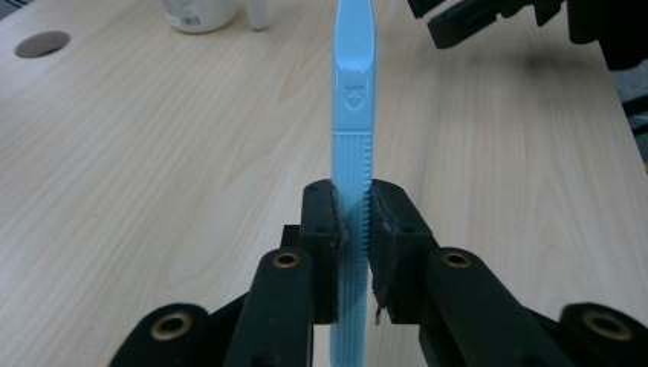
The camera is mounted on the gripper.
(1) Identify whichever of point <170, 213> and the toothbrush @ <352, 115> lies farther from the camera.
Solution: point <170, 213>
(2) does point <124, 194> sit closer to the lens than point <72, 317> does
Reply YES or NO.
Solution: NO
(3) How far does point <286, 77> lie from the point of view of this shot? Measure in centimeters. Number only.
Solution: 28.1
(4) i need the depth for point <188, 260>
Measure in centimeters. Number only.
Solution: 18.4
(5) Guess how far point <419, 16> is from the lens. Measure in centimeters. Number only.
Solution: 26.0
